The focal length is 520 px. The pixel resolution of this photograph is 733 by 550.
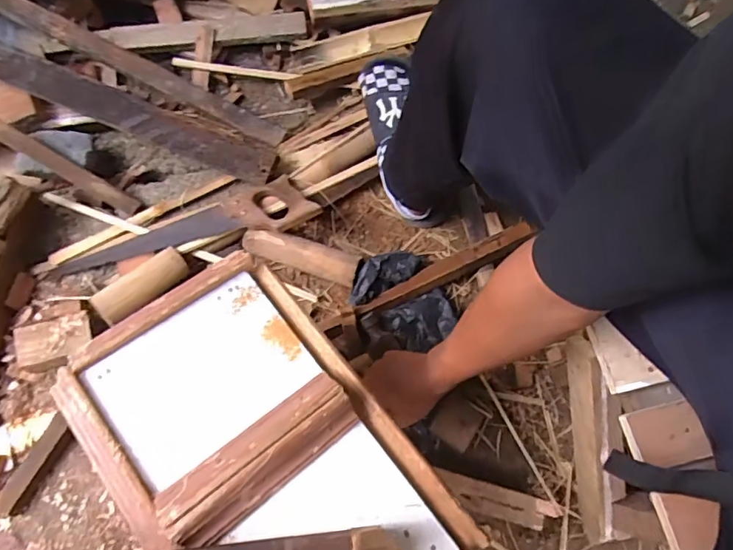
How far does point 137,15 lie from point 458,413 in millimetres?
899

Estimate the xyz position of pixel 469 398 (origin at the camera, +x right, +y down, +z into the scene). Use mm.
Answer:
(151, 182, 760)

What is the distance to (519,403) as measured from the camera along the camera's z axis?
75.7 centimetres

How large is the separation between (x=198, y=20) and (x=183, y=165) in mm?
274

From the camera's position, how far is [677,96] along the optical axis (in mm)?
286

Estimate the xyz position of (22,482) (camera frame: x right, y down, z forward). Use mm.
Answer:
(-465, 281, 716)

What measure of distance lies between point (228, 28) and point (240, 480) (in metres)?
0.811

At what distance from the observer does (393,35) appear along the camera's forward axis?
0.991 meters

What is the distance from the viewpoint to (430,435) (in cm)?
73.5

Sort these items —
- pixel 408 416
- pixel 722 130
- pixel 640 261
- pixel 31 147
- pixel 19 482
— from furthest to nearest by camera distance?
pixel 31 147
pixel 19 482
pixel 408 416
pixel 640 261
pixel 722 130

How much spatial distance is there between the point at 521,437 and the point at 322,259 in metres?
0.392

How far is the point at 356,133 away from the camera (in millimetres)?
901

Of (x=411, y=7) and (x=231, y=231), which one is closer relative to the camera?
(x=231, y=231)

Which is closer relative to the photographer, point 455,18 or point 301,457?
point 455,18

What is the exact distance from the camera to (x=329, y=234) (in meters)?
0.843

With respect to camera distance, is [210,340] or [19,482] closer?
[210,340]

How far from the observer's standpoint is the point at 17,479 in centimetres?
71.6

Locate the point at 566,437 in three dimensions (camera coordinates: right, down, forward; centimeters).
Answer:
(29.1, 23.6, 75.1)

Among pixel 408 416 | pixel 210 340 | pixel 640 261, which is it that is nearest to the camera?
pixel 640 261

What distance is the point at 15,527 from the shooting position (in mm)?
698

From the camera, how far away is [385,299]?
2.579 ft

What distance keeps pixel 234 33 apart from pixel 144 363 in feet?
2.246

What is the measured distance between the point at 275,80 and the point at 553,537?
2.827 feet
